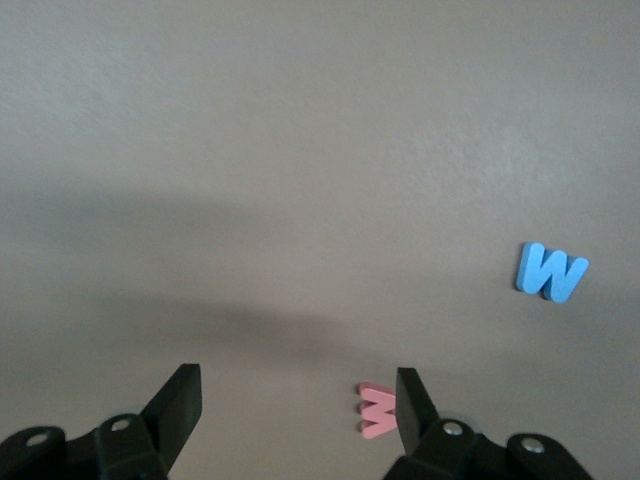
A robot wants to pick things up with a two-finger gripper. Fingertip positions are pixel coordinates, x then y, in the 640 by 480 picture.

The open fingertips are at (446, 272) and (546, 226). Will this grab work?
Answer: No

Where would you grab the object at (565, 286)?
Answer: [[502, 257], [589, 286]]

